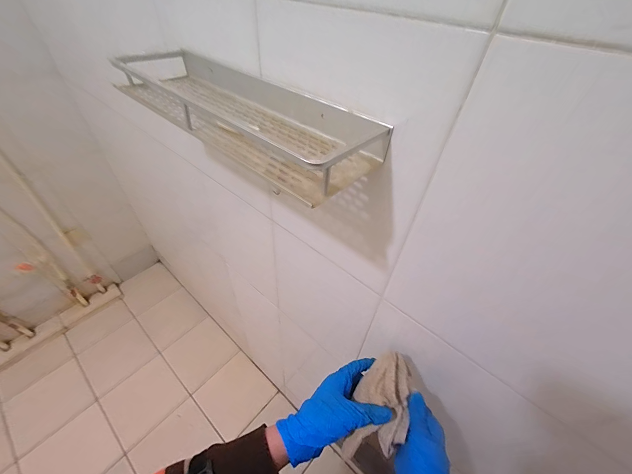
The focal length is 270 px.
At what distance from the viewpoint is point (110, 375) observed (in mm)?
1458

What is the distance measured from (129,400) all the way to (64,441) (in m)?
0.277

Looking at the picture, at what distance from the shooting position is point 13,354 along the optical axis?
56.95 inches

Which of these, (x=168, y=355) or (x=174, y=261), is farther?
(x=174, y=261)

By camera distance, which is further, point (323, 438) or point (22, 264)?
point (22, 264)

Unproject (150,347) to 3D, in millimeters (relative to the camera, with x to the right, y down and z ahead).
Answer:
(-985, 654, 1605)

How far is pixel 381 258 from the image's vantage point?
37.5 centimetres

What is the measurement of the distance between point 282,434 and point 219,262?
174.6cm

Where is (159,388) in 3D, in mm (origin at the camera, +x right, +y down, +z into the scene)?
(-862, 832, 1485)

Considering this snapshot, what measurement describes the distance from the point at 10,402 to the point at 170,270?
3.212ft

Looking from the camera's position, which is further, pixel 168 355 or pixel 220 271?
pixel 220 271

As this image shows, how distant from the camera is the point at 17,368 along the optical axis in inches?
57.10

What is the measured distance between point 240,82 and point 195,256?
1814 millimetres

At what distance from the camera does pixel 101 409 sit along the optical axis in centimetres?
136.8

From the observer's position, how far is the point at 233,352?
1570 mm

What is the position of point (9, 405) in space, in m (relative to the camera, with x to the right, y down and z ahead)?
(-1.534, 0.842, 1.351)

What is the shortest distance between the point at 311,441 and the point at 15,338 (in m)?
2.017

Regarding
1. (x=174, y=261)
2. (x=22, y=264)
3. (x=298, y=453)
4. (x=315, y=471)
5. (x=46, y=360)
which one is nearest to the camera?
(x=298, y=453)

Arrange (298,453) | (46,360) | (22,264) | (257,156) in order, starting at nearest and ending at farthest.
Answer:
(257,156) < (298,453) < (22,264) < (46,360)

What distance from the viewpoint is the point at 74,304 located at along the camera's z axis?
1.711 meters

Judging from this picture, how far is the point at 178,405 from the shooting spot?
1.409 m

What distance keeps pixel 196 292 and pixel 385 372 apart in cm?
177.0

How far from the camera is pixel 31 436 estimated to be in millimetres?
1265
